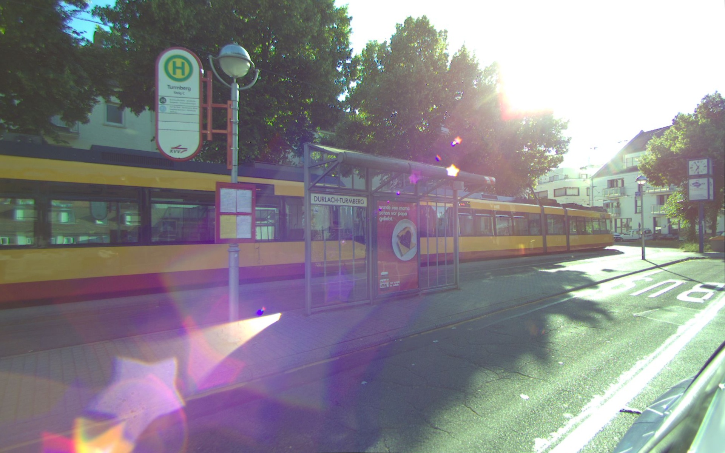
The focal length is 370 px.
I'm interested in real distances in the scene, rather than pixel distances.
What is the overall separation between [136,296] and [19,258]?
2.13 metres

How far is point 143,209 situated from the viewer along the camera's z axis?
8622mm

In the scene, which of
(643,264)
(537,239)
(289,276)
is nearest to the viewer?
(289,276)

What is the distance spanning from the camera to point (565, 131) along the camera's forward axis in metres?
27.4

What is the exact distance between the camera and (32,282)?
7.34 meters

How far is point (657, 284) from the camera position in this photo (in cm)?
966

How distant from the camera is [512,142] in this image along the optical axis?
25917mm

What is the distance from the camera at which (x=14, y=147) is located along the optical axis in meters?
7.38

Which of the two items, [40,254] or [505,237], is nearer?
[40,254]

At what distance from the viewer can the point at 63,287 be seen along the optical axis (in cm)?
763

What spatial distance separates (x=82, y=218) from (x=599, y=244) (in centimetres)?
3129

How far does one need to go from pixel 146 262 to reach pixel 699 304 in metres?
11.5

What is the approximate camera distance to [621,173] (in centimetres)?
5926

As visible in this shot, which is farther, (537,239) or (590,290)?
(537,239)

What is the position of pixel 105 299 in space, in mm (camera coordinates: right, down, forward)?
(-5236, 1536, 7776)

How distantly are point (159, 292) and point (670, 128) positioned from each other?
148 feet

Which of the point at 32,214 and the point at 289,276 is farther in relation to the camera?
the point at 289,276

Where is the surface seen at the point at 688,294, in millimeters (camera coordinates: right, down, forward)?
(7235, 1516, 8185)

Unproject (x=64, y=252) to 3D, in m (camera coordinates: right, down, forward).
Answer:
(-6.00, 0.59, 7.66)

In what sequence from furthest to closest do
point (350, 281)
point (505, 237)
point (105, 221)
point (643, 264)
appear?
point (505, 237) > point (643, 264) > point (350, 281) > point (105, 221)

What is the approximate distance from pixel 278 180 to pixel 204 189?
211cm

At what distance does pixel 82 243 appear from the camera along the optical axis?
781 centimetres

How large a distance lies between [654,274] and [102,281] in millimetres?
15150
